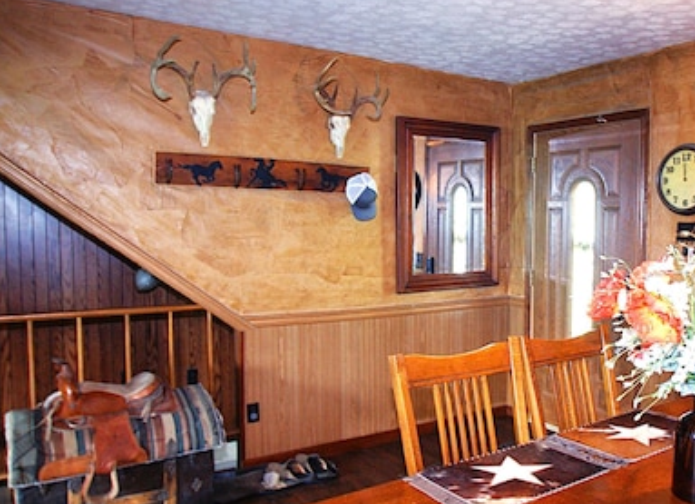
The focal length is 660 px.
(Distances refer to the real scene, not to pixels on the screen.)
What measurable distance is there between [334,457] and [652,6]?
2.94m

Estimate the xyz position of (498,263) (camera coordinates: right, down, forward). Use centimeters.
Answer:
(107, 9, 462)

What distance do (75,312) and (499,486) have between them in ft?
8.70

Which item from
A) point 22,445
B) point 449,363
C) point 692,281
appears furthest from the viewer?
point 22,445

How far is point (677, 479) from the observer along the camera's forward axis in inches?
58.1

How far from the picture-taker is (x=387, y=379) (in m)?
4.23

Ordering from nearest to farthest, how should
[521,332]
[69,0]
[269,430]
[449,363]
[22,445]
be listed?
[449,363], [22,445], [69,0], [269,430], [521,332]

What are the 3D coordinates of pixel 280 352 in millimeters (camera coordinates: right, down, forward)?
(-382, 589, 3846)

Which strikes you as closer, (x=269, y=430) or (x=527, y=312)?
(x=269, y=430)

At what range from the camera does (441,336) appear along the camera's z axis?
14.5ft

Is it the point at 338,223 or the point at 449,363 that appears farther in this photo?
the point at 338,223

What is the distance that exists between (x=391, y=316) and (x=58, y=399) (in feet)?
6.55

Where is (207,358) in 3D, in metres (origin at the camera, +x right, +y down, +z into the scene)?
(-0.81, 0.63, 3.90)

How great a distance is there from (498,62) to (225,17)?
165 centimetres

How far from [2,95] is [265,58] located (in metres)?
1.29

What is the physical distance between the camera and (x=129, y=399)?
306 cm

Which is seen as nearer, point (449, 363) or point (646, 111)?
point (449, 363)

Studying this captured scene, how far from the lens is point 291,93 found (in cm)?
383

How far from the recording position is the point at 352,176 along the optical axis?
401cm

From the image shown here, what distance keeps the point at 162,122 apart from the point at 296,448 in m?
1.96

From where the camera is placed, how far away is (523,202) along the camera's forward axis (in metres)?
4.60

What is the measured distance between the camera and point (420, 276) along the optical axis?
4346mm

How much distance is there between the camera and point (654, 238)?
11.9 ft
